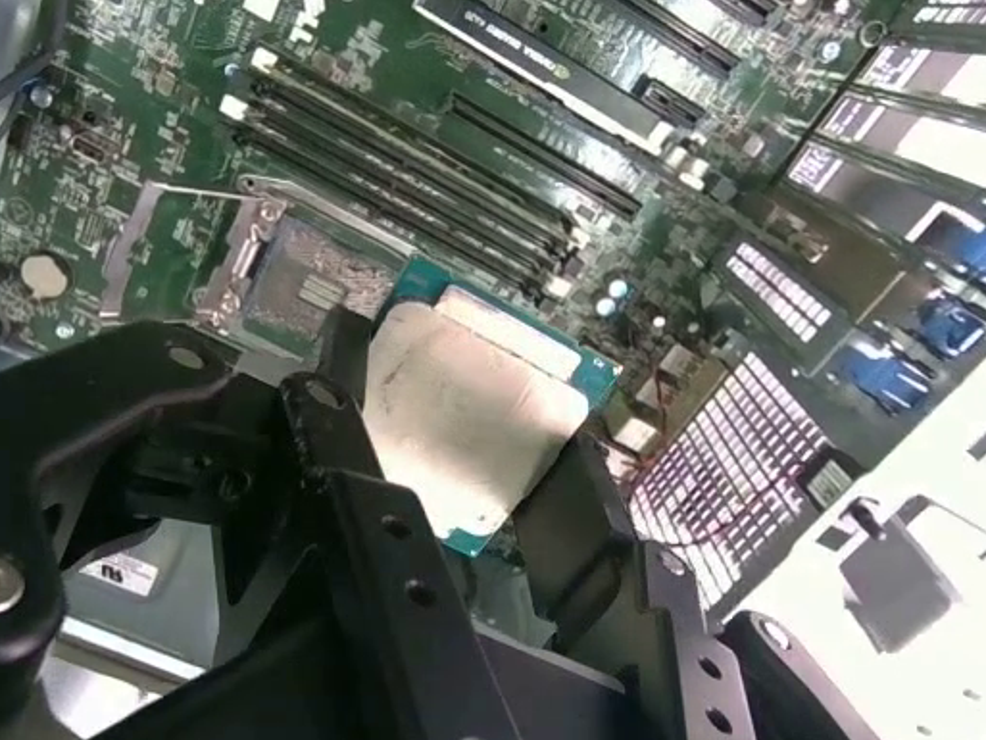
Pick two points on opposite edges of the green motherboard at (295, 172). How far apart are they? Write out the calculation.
Actual size ≈ 32.3 cm
Edges: (4, 172), (779, 172)
Apparent size = 779 − 4 = 775 px
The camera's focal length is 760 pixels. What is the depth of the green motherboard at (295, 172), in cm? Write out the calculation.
Depth = focal length × actual size ÷ apparent size = 760 × 32.3 ÷ 775 = 31.7 cm
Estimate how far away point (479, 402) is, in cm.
14.5
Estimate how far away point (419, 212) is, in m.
0.323
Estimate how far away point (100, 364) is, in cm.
9.7
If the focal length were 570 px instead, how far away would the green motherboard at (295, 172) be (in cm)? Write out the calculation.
Depth = focal length × actual size ÷ apparent size = 570 × 32.3 ÷ 775 = 23.8 cm
